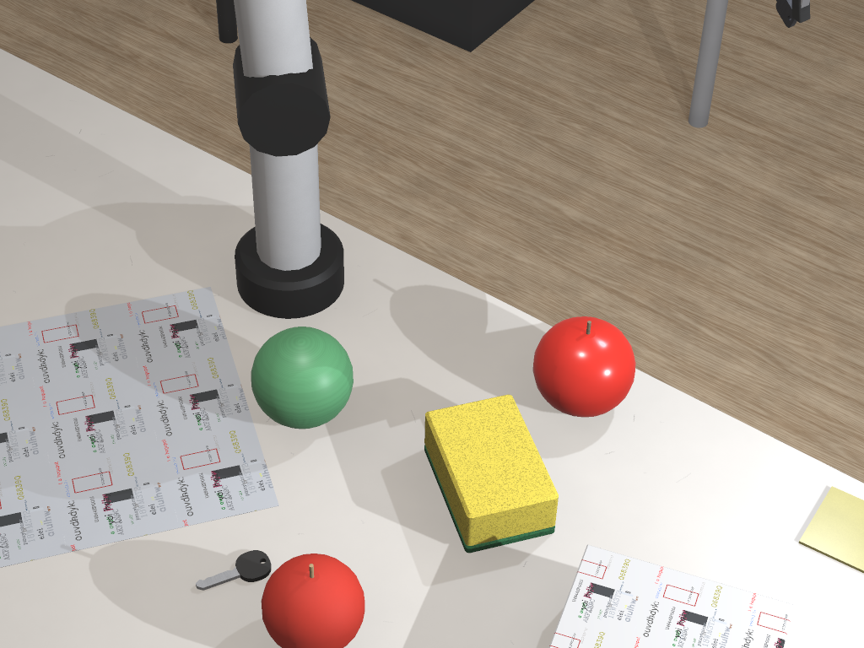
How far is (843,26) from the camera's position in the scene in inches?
102.78

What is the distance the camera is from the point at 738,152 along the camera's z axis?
238.5 cm

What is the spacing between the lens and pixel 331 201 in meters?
2.293

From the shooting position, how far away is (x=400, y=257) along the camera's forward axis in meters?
1.244

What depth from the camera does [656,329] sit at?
2129 millimetres

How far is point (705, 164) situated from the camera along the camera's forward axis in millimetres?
2365

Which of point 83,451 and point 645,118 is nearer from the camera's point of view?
point 83,451

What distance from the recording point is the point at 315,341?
42.85 inches

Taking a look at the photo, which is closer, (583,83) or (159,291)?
(159,291)

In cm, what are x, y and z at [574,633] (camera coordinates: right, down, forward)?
(8.0, 17.4, 95.9)

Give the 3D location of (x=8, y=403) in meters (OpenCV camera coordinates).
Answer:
(-0.282, 0.053, 1.133)

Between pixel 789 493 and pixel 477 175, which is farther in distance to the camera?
pixel 477 175

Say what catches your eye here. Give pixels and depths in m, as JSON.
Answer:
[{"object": "sponge", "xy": [490, 473], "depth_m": 1.050}, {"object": "key", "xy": [242, 570], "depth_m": 1.034}]

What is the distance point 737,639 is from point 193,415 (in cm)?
38.9

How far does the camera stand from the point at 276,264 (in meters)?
1.179

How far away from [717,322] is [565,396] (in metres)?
1.075

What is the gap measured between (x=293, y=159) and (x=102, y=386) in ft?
0.660

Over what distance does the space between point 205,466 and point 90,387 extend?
108 millimetres
